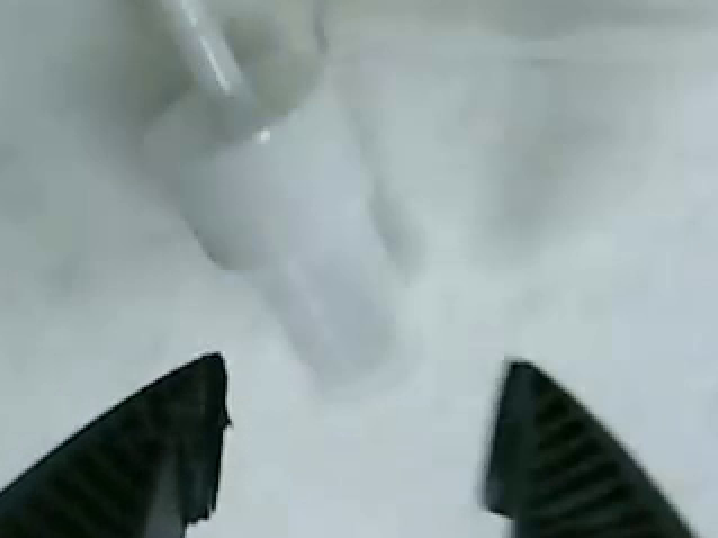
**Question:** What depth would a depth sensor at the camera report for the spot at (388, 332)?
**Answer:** About 157 millimeters from the camera.

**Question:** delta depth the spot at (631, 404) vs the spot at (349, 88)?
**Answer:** by 23 millimeters

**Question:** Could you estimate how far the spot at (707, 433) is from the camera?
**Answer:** Approximately 168 millimeters.

